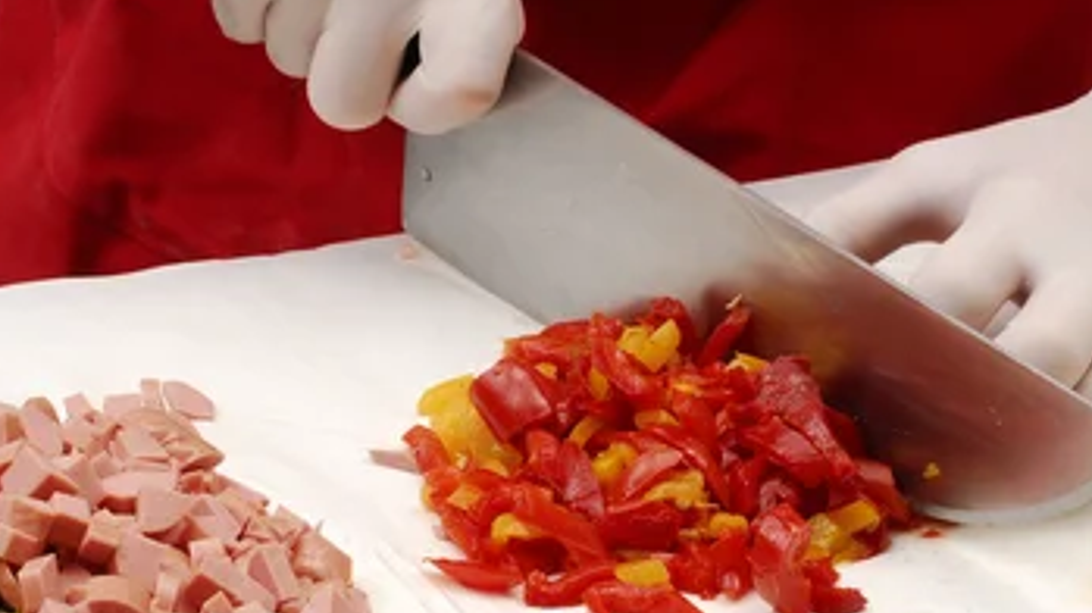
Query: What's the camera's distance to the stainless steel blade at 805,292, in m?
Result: 1.222
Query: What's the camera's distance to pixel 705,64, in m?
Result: 1.359
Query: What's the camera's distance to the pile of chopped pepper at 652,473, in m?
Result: 1.175
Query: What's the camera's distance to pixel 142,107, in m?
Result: 1.418
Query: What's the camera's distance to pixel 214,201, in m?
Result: 1.426
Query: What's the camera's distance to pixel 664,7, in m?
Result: 1.363
